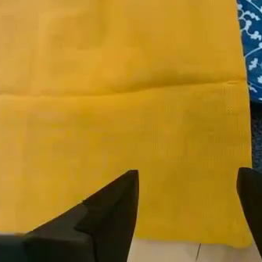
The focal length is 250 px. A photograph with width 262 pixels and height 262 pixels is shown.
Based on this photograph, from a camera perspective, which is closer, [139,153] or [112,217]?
[112,217]

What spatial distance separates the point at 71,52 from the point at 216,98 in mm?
123

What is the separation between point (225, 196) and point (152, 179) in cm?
5.2

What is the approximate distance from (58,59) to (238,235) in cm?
19.2

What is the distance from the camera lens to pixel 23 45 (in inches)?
9.03

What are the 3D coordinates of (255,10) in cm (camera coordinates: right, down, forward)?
(9.2, -9.0, 17.7)

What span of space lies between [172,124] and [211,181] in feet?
0.161

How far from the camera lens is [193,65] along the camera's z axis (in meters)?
0.177

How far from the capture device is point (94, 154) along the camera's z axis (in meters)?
0.195

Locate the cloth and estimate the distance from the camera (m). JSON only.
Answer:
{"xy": [109, 111], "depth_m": 0.197}

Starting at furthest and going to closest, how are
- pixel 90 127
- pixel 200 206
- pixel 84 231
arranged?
pixel 90 127, pixel 200 206, pixel 84 231

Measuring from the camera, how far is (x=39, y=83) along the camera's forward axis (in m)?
0.218

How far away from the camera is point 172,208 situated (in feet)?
0.571

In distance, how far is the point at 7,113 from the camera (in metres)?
0.222

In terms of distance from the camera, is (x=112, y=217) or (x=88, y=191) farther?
(x=88, y=191)

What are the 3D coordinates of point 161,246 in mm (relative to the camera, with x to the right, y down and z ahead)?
(22, 81, 175)

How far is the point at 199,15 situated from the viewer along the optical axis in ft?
0.605

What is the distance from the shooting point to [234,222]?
161 millimetres
